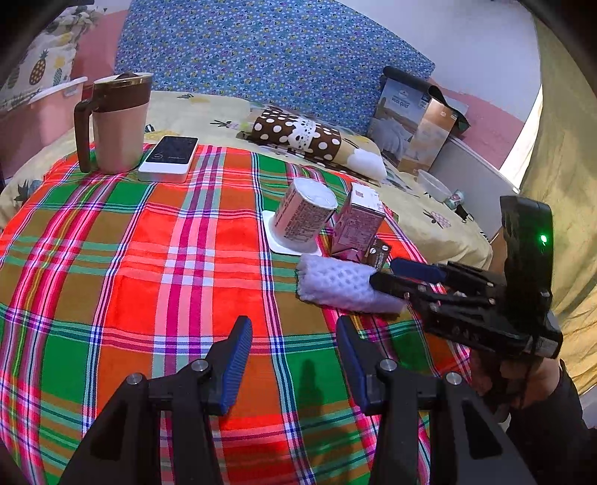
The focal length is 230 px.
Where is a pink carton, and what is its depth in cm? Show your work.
Location: (356, 224)
Endpoints: (339, 215), (376, 232)
Apparent size = sqrt((376 - 339)**2 + (232 - 215)**2) = 41 px
True size ~ 4.2 cm
Distance from the camera = focal length * true size / apparent size = 230 * 4.2 / 41 = 23.6 cm
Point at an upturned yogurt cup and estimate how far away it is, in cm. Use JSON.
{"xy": [302, 216], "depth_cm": 20.4}
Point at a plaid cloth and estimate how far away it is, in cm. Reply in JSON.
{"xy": [149, 280], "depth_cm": 15.3}
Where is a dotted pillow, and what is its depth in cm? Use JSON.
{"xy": [299, 134], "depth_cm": 63.3}
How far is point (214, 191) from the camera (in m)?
0.252
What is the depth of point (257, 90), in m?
1.012
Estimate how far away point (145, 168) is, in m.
0.230
